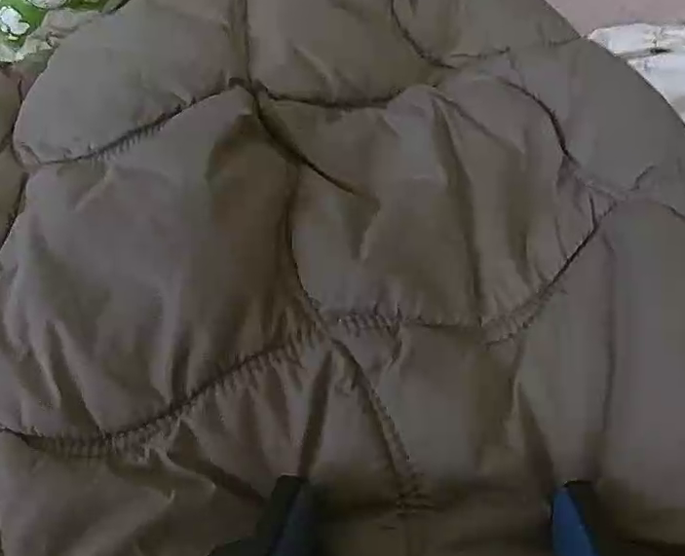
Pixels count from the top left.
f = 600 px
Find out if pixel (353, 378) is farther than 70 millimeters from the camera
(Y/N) Y
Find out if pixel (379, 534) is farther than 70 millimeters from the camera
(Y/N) Y
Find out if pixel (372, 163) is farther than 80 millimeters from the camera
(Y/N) Y
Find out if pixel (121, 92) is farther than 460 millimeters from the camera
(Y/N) N
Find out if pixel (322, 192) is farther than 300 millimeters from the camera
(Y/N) N
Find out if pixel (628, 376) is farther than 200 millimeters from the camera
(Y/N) N
